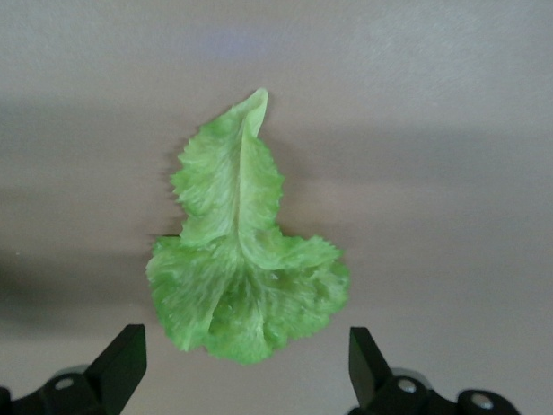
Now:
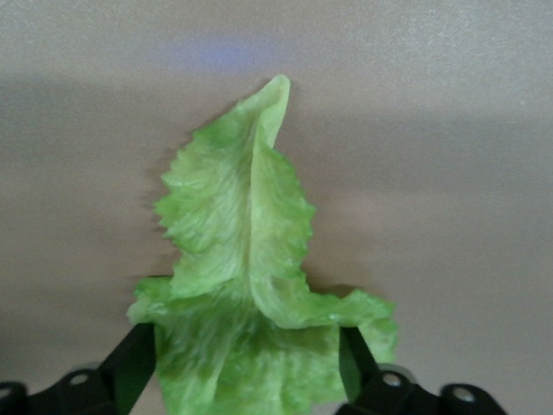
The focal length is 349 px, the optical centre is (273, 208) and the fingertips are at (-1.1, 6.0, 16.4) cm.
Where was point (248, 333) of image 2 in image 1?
[237, 280]
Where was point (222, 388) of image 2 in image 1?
[218, 324]
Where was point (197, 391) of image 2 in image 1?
[200, 319]
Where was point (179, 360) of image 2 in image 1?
[185, 297]
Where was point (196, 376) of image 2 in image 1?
[197, 310]
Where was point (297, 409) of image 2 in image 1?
[276, 343]
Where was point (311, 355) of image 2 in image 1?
[285, 295]
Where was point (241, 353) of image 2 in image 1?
[232, 296]
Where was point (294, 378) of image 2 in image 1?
[273, 316]
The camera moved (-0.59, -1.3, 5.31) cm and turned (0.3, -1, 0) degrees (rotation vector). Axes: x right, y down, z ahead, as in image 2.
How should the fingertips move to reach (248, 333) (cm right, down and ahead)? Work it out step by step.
Match in image 1: (237, 280)
Lens distortion: small
Corrected for the turn = (237, 280) rotated by (-0.3, 1, 0) degrees = (243, 282)
Shift in y = 282 - 333 = -51 px
Pixels from centre = 282 - 208 = 74 px
Depth = (focal length × move down - pixels from centre × move ahead) / shift = (349 × (-1.3) - 74 × 5.31) / (-51) = (-453.7 - 392.94) / (-51) = -846.64 / (-51) = 16.6 cm
Right of the camera = (x - centre x) × depth / focal length = (248 - 273) × 16.6 / 349 = -1.2 cm
Down from the camera = (y - centre y) × depth / focal length = (333 - 208) × 16.6 / 349 = 5.9 cm
Offset = (right, down, depth) - fingertips = (-1.2, 5.9, 16.6) - (-1.1, 6.0, 16.4) = (-0.1, -0.1, 0.2) cm
Between the fingers? yes
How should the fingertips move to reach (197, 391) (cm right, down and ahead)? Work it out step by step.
Match in image 1: (200, 319)
Lens distortion: small
Corrected for the turn = (200, 319) rotated by (-0.3, 1, 0) degrees = (206, 321)
Shift in y = 321 - 391 = -70 px
Pixels from centre = 321 - 208 = 113 px
Depth = (focal length × move down - pixels from centre × move ahead) / shift = (349 × (-1.3) - 113 × 5.31) / (-70) = (-453.7 - 600.03) / (-70) = -1053.73 / (-70) = 15.1 cm
Right of the camera = (x - centre x) × depth / focal length = (197 - 273) × 15.1 / 349 = -3.3 cm
Down from the camera = (y - centre y) × depth / focal length = (391 - 208) × 15.1 / 349 = 7.9 cm
Offset = (right, down, depth) - fingertips = (-3.3, 7.9, 15.1) - (-1.1, 6.0, 16.4) = (-2.2, 1.9, -1.3) cm
Between the fingers? maybe
